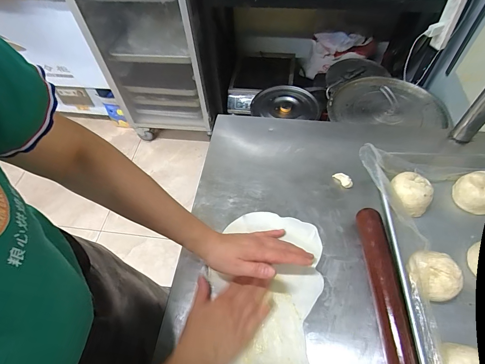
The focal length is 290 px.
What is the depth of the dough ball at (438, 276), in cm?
42.3
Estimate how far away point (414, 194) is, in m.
0.470
